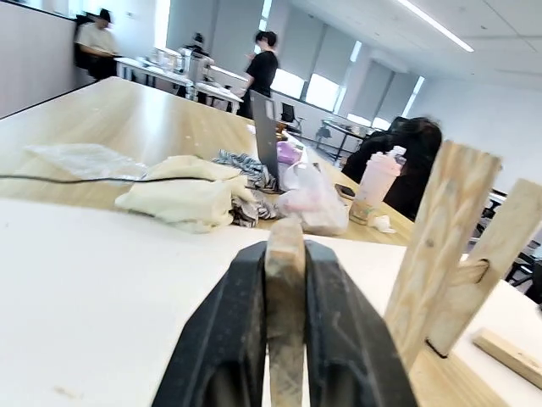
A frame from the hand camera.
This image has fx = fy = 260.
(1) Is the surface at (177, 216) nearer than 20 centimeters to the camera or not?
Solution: nope
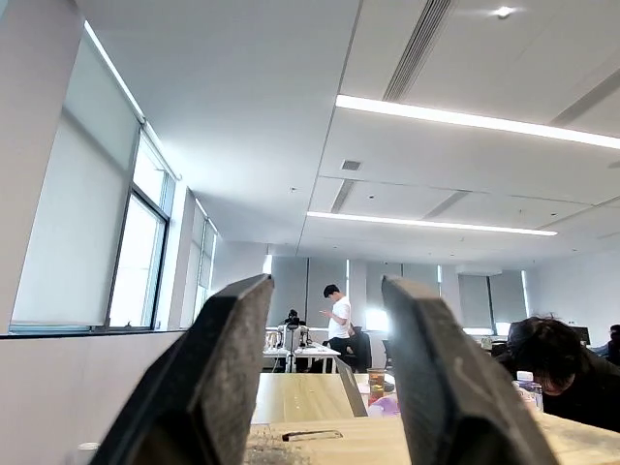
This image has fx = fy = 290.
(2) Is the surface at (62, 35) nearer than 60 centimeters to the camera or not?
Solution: nope
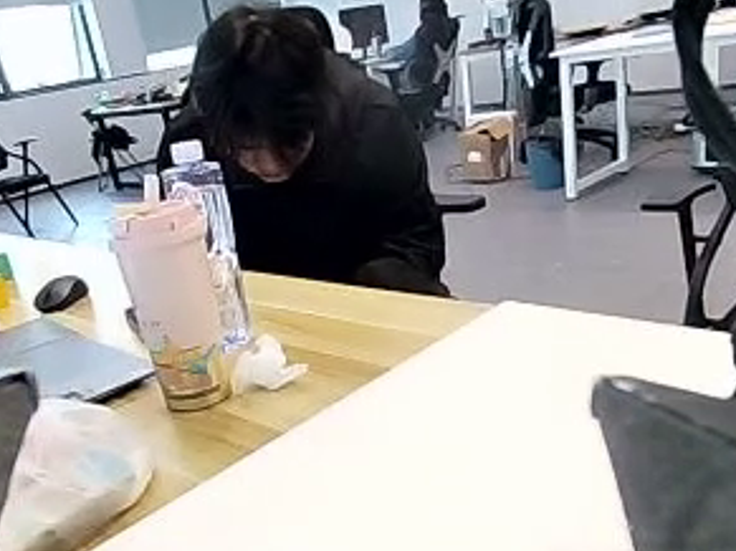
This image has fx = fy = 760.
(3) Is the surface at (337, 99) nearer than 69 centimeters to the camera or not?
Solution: nope
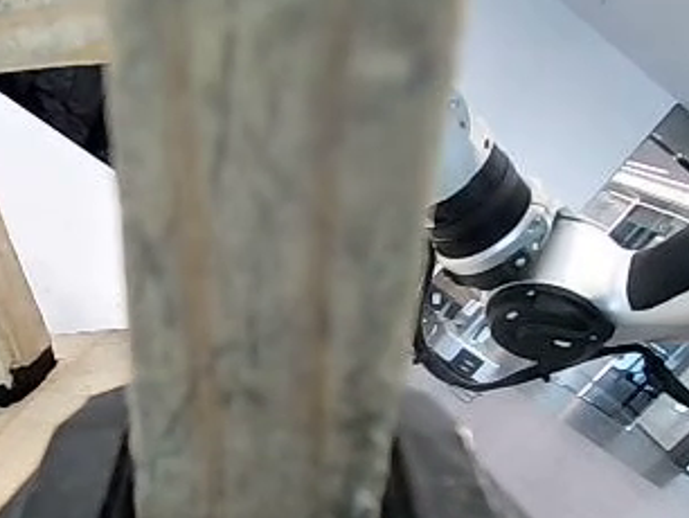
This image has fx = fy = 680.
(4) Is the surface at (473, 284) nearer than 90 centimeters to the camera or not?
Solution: yep
